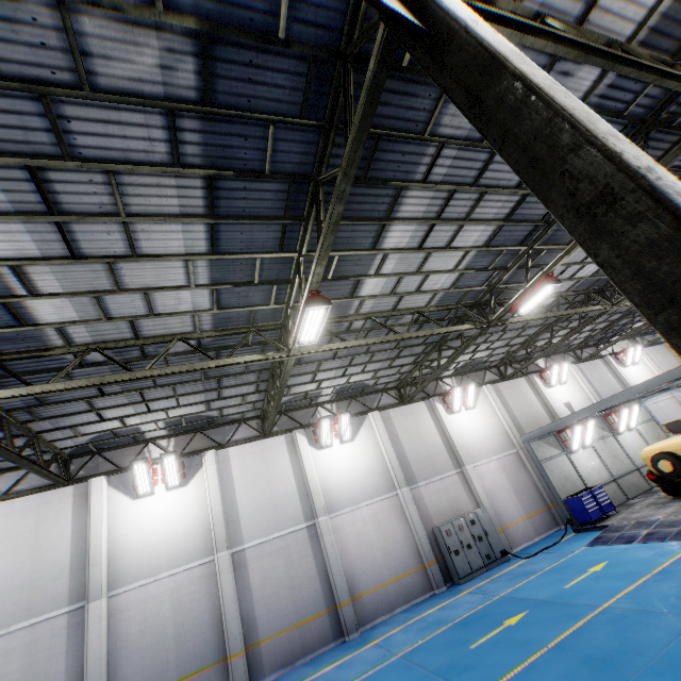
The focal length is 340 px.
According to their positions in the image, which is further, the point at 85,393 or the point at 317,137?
the point at 85,393

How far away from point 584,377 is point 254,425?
889 inches

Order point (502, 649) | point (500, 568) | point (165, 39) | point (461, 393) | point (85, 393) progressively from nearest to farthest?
point (165, 39), point (502, 649), point (85, 393), point (500, 568), point (461, 393)

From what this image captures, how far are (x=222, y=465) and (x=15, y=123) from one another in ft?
42.9

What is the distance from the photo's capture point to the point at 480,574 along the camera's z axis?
47.3ft

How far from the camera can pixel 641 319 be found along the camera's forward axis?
24.2m

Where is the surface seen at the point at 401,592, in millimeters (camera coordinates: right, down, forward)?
(2489, 10237, 13852)

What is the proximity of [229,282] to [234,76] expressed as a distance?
422 cm

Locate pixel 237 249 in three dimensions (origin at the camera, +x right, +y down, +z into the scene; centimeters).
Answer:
(-220, -195, 728)

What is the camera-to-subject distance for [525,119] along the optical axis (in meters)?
2.31

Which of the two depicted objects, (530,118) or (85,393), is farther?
(85,393)

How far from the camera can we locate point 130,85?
4.42 meters

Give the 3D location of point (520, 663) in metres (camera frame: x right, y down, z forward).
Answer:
(3.77, 6.75, 7.12)

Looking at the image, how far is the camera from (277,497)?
1449 cm

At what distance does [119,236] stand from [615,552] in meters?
16.7

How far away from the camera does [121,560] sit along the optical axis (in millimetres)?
12070

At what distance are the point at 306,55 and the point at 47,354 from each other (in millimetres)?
8304

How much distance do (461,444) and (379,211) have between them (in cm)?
1456

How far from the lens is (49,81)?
4.14m

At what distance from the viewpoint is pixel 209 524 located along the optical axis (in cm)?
1334

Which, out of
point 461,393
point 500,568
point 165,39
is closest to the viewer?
point 165,39

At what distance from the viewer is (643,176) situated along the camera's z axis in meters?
1.82

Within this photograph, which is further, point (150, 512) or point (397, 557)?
point (397, 557)
